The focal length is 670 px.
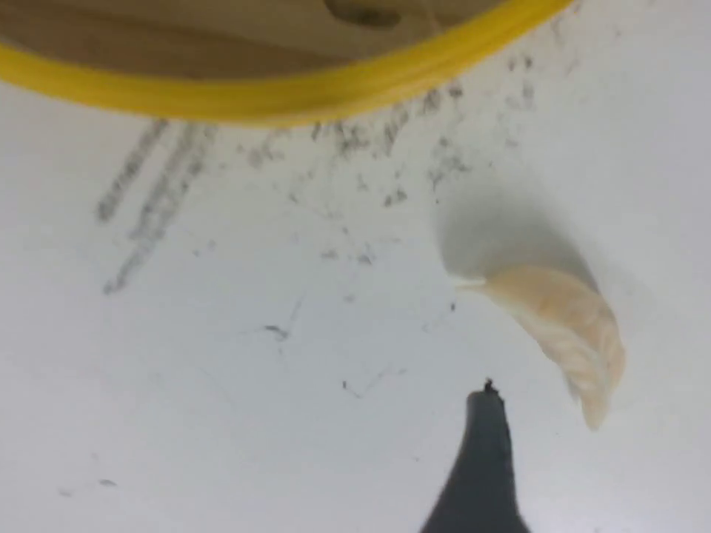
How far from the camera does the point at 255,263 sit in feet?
0.654

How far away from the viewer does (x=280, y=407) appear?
205mm

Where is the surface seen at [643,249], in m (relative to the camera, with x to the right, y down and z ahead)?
(0.086, -0.005, 0.196)

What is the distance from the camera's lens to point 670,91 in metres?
0.191

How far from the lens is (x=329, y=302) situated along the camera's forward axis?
0.200 meters

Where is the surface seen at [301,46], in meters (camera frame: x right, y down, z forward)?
(-0.014, -0.058, 0.179)

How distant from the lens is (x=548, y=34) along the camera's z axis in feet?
0.622

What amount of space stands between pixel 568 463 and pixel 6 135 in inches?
7.53

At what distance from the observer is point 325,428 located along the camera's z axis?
8.11 inches

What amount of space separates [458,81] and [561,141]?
3.5 cm

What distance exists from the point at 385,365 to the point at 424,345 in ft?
0.044

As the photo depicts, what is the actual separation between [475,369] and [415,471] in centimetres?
3.8

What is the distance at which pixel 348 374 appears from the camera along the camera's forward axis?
0.203 metres

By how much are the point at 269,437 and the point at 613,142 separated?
135 mm

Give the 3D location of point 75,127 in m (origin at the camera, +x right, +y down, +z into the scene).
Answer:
(-0.078, -0.039, 0.195)

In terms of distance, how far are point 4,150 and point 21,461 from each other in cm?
9.2

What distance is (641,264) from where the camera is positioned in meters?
0.197

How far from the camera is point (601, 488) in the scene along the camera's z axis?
207 millimetres
